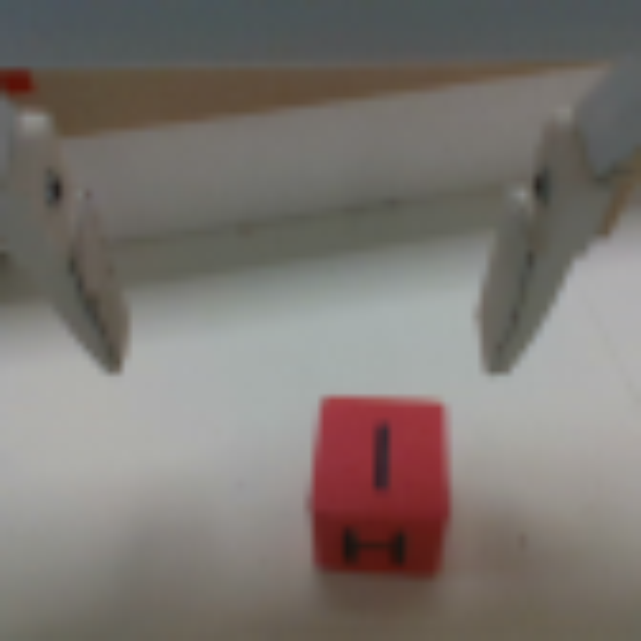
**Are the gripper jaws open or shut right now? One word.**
Open

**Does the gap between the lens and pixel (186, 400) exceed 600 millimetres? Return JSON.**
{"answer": false}

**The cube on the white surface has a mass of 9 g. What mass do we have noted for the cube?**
9 g

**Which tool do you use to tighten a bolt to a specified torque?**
A torque wrench

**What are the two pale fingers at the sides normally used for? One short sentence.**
They are used to grasp and hold objects.

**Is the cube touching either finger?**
No, it's clear of both.

